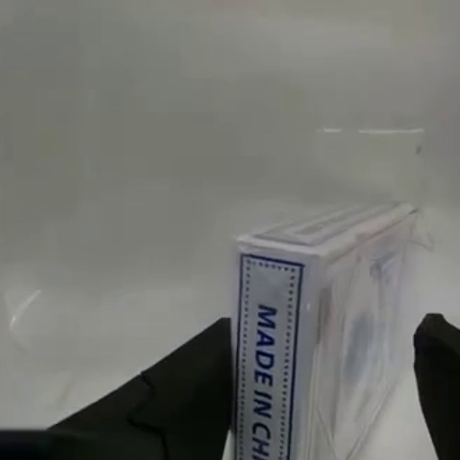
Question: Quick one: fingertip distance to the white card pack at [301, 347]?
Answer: 2.7 centimetres

